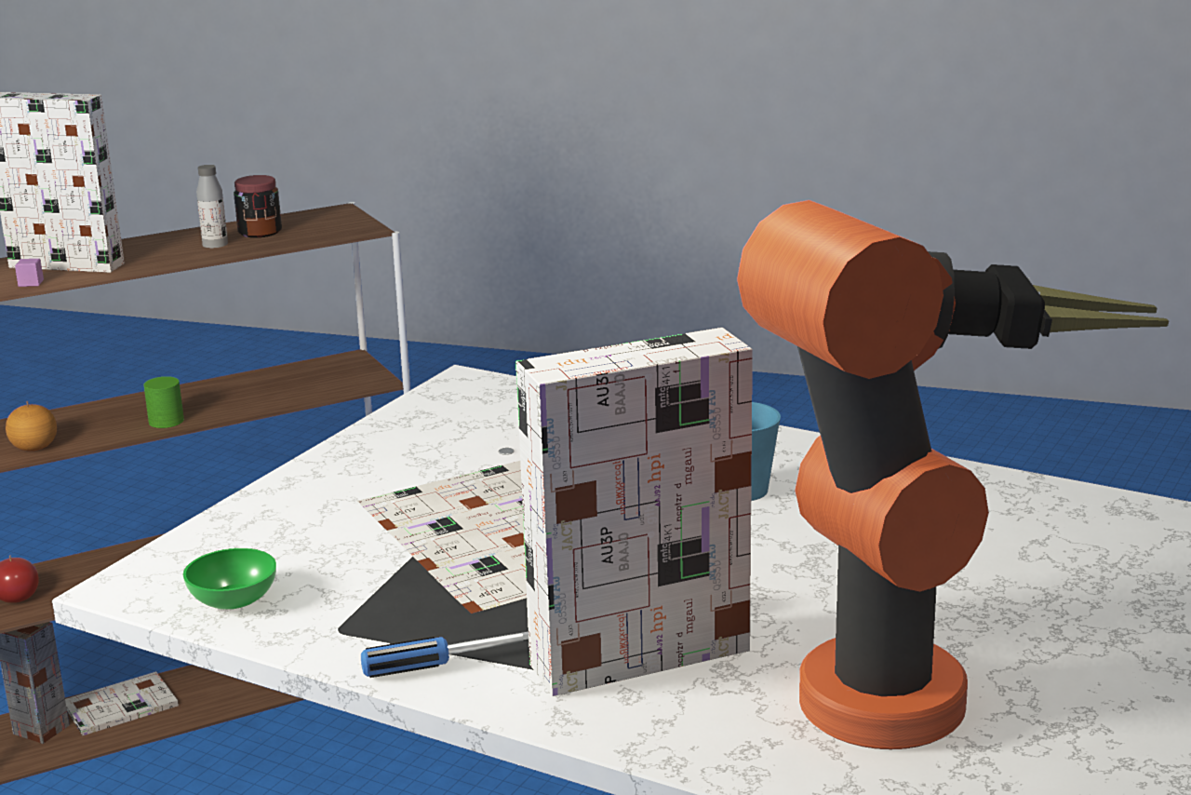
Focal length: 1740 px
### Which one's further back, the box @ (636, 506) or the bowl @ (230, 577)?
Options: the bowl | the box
the bowl

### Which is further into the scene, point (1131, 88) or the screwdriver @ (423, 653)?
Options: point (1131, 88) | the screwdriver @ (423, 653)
point (1131, 88)

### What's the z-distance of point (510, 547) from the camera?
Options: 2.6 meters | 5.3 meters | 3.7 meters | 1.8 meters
1.8 meters

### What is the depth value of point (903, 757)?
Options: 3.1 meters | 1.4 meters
1.4 meters

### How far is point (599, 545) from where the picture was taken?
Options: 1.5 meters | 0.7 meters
1.5 meters

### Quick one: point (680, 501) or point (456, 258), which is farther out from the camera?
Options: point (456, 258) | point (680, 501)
point (456, 258)

